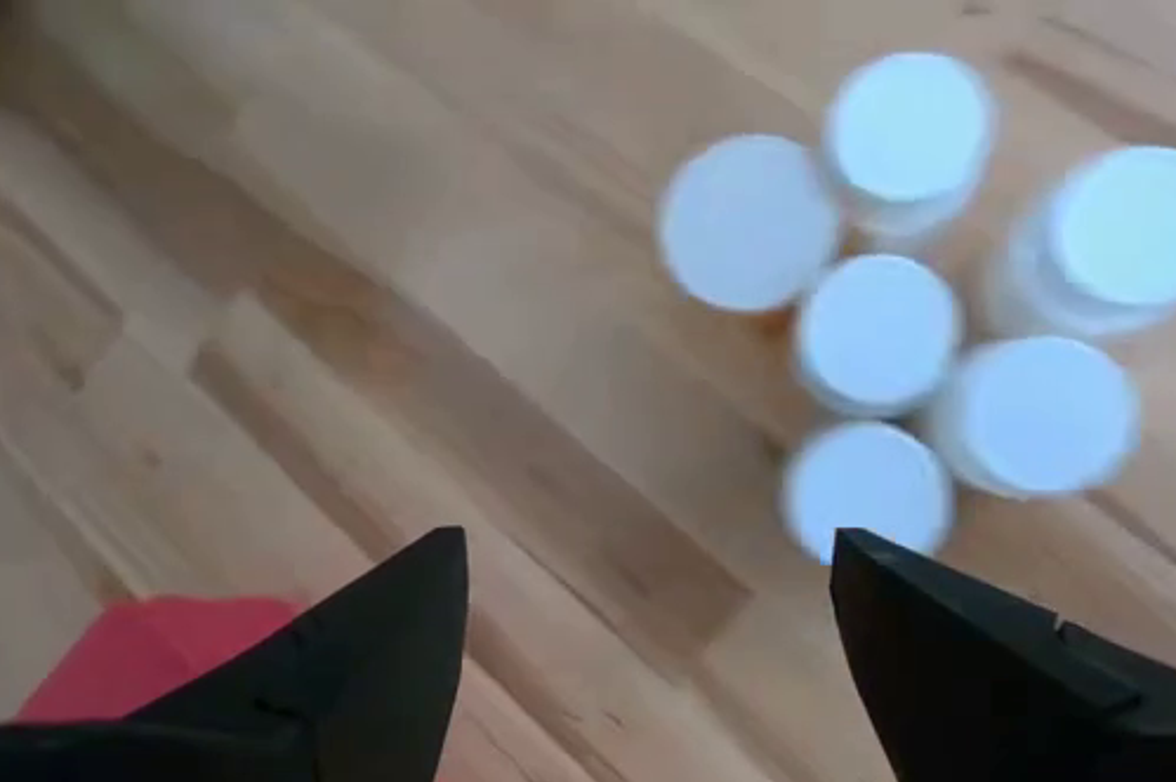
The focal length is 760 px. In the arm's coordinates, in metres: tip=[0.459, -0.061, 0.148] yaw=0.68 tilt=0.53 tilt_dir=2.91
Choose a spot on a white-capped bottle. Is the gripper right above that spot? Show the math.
White-capped bottle: pixel (1033, 415)
Where the gripper would land: (776, 502)
Gap right in the picture ≈ 0.065 m
Gap up in the picture ≈ 0.023 m
Picture right, in the arm's axes = (cos(yaw), sin(yaw)) = (cos(0.68), sin(0.68)) = (0.778, 0.629)
Picture up, in the arm's axes = (-sin(yaw), cos(yaw)) = (-0.629, 0.778)
Move = gap right · picture right + gap up · picture up = 0.065 · (0.778, 0.629) + 0.023 · (-0.629, 0.778) = (0.036, 0.059) m
Target = tip + move = (0.459, -0.061) + (0.036, 0.059) = (0.495, -0.002) m
Distance to move = √(0.036² + 0.059²) = 0.069 m
Lined up (within 0.02 m)? 0.069 ≥ 0.02, so no
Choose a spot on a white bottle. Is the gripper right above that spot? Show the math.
White bottle: pixel (908, 137)
Where the gripper would land: (776, 502)
Gap right in the picture ≈ 0.040 m
Gap up in the picture ≈ 0.090 m
Picture right, in the arm's axes = (cos(yaw), sin(yaw)) = (cos(0.68), sin(0.68)) = (0.778, 0.629)
Picture up, in the arm's axes = (-sin(yaw), cos(yaw)) = (-0.629, 0.778)
Move = gap right · picture right + gap up · picture up = 0.040 · (0.778, 0.629) + 0.090 · (-0.629, 0.778) = (-0.025, 0.095) m
Target = tip + move = (0.459, -0.061) + (-0.025, 0.095) = (0.434, 0.034) m
Distance to move = √((-0.025)² + 0.095²) = 0.098 m
Lined up (within 0.02 m)? 0.098 ≥ 0.02, so no
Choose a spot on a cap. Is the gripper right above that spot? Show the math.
Cap: pixel (750, 222)
Where the gripper would land: (776, 502)
Gap right in the picture ≈ 0.002 m
Gap up in the picture ≈ 0.074 m
Picture right, in the arm's axes = (cos(yaw), sin(yaw)) = (cos(0.68), sin(0.68)) = (0.778, 0.629)
Picture up, in the arm's axes = (-sin(yaw), cos(yaw)) = (-0.629, 0.778)
Move = gap right · picture right + gap up · picture up = 0.002 · (0.778, 0.629) + 0.074 · (-0.629, 0.778) = (-0.045, 0.059) m
Target = tip + move = (0.459, -0.061) + (-0.045, 0.059) = (0.414, -0.002) m
Distance to move = √((-0.045)² + 0.059²) = 0.074 m
Lined up (within 0.02 m)? 0.074 ≥ 0.02, so no
